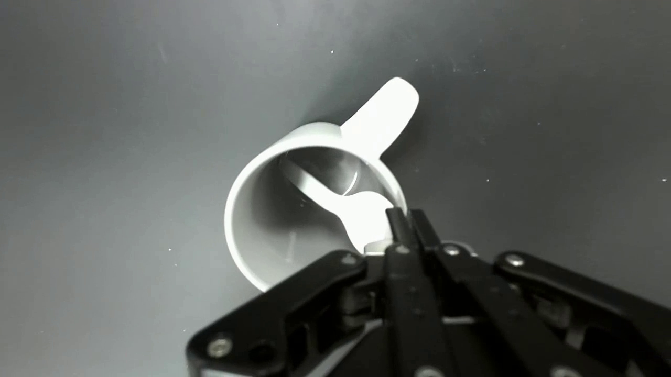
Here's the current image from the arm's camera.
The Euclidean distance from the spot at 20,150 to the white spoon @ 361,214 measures 32.0 centimetres.
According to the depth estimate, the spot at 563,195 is 29.7 centimetres from the camera.
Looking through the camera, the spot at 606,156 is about 28.6 centimetres away.
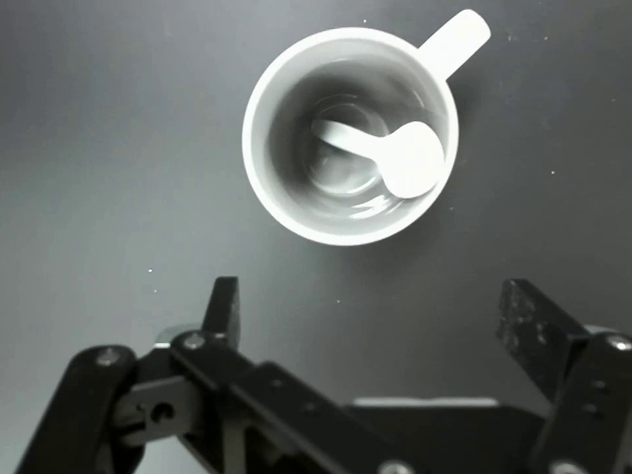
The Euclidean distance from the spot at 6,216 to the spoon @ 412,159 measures 30.0 centimetres.
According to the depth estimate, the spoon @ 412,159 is 20.3 centimetres from the camera.
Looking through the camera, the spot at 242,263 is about 33.5 centimetres away.
